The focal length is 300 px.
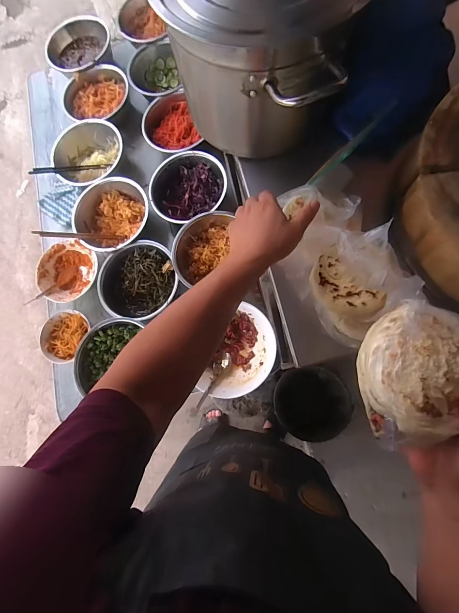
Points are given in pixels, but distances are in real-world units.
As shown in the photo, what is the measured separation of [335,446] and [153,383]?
3.739 feet

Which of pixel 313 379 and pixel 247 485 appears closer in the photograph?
pixel 247 485

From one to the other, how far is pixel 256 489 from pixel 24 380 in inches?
62.38

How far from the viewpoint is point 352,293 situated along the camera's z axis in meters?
0.436

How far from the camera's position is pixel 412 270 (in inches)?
19.26

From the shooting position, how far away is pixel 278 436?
4.418 ft

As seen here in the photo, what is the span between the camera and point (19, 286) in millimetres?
1675

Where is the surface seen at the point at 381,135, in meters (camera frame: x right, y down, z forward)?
(0.270, -0.304, 0.533)

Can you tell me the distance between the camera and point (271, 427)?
1355mm

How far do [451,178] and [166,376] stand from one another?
1.509 feet

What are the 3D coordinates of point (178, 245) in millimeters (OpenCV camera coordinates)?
(-128, -153, 756)

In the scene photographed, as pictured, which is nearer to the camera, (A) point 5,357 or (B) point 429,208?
(B) point 429,208

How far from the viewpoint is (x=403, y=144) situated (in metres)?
0.553

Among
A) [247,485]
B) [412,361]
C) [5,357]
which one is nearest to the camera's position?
[412,361]

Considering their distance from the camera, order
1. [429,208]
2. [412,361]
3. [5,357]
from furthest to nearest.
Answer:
[5,357] → [429,208] → [412,361]

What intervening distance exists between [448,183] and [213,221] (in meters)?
0.520

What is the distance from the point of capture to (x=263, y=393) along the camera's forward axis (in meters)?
1.102

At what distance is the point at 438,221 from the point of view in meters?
0.398

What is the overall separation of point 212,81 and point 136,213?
0.433 m

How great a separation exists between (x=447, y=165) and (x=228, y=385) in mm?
555

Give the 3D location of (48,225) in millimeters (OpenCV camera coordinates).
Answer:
(-539, -241, 891)

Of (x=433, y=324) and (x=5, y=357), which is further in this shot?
(x=5, y=357)

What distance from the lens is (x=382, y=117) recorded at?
0.519 metres
